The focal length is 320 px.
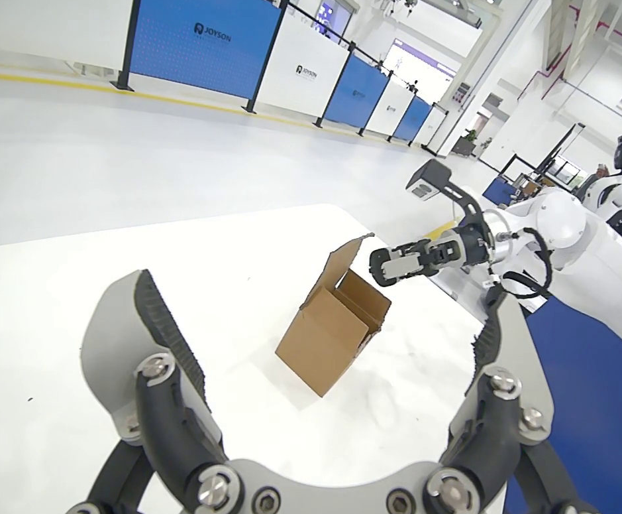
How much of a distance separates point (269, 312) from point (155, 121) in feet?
8.030

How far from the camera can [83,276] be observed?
0.358 meters

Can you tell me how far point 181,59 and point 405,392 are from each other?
3234 millimetres

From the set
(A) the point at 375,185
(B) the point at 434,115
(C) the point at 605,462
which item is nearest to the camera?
(C) the point at 605,462

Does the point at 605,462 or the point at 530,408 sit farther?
the point at 605,462

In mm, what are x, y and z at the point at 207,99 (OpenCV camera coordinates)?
(-1038, -1577, 3336)

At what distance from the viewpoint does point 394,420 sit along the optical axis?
37.7 cm

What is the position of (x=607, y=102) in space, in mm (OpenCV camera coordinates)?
(5441, -2881, 5378)

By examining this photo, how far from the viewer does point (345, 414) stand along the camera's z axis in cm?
35.6

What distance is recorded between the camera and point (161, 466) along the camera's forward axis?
61mm

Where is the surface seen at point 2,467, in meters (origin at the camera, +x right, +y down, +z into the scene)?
(-0.217, 0.145, 0.203)

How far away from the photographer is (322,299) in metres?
0.333

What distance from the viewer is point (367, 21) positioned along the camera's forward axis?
624.0cm

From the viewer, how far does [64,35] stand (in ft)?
6.922

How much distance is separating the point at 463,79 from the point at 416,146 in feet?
4.932

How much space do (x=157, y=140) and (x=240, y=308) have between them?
2134 mm

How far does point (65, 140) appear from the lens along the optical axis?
169.8 cm

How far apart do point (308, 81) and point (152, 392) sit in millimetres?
4553

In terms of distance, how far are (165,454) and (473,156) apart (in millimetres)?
7856

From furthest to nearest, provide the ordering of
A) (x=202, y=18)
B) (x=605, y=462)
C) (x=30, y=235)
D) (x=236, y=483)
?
(x=202, y=18) > (x=30, y=235) > (x=605, y=462) > (x=236, y=483)

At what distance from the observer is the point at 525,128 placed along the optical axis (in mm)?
6125

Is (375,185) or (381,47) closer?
(375,185)

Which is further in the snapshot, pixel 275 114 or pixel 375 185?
pixel 275 114
